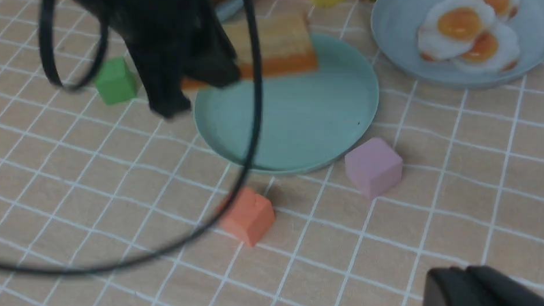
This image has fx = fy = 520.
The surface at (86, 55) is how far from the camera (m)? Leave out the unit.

0.648

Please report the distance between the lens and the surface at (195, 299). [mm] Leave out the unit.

438

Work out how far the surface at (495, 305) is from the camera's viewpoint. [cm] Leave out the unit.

9.4

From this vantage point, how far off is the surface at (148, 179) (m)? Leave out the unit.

0.520

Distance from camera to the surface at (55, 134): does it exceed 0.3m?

Yes

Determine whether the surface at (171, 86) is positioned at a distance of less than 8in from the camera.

No

